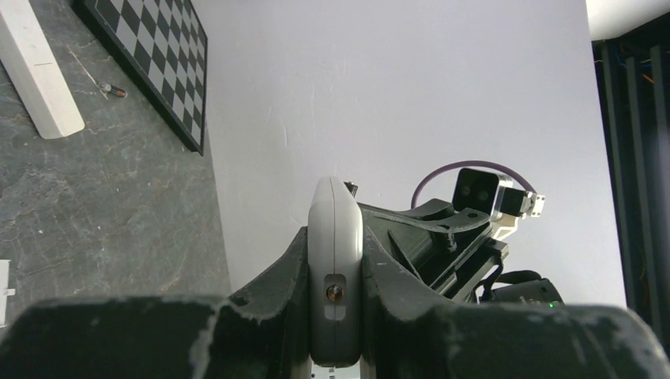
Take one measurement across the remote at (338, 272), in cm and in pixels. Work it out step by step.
Real span ≈ 1.5 cm
Opposite edges: (309, 272), (360, 272)
Span in the image = 360 - 309 = 51 px
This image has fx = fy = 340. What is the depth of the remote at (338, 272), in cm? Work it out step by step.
Distance = focal length · real span / span in the image = 340 · 1.5 / 51 = 10.0 cm
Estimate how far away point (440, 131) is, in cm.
80.4
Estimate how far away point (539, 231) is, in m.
0.81
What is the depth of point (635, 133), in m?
1.90
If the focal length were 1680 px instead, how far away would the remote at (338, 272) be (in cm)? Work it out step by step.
Distance = focal length · real span / span in the image = 1680 · 1.5 / 51 = 49.4 cm
